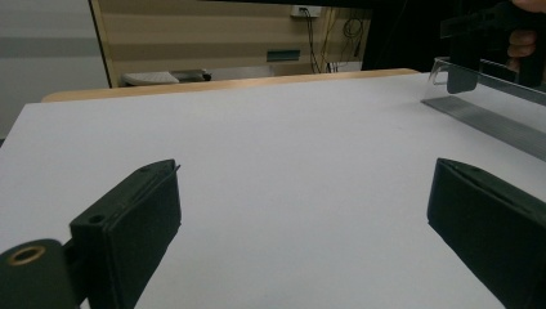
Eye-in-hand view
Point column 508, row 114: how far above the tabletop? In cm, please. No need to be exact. Roughly 4 centimeters.
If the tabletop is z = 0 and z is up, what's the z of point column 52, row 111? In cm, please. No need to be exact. Roughly 0 centimeters.
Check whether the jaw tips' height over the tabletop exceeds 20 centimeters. No.
